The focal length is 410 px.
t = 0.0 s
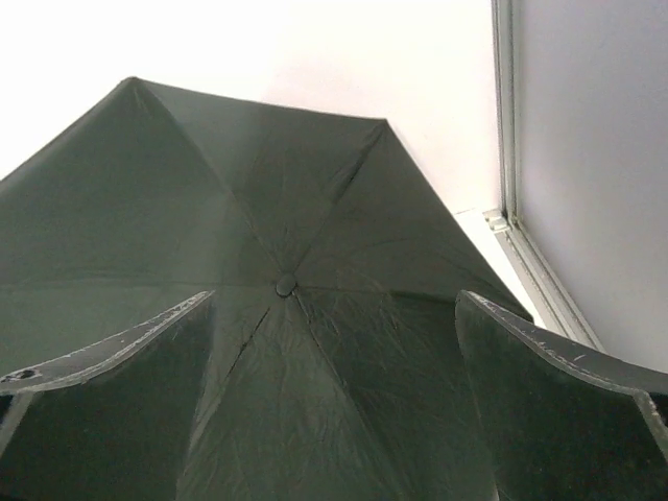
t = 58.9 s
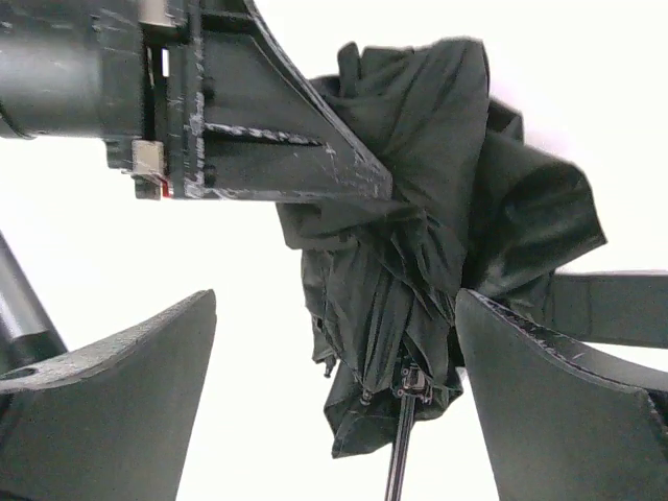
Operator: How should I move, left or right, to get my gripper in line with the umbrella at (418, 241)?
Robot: right
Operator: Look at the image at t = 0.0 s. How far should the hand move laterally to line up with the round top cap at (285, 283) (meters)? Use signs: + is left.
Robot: +0.046
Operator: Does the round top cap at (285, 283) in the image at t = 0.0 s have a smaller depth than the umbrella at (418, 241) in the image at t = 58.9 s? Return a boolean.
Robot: False
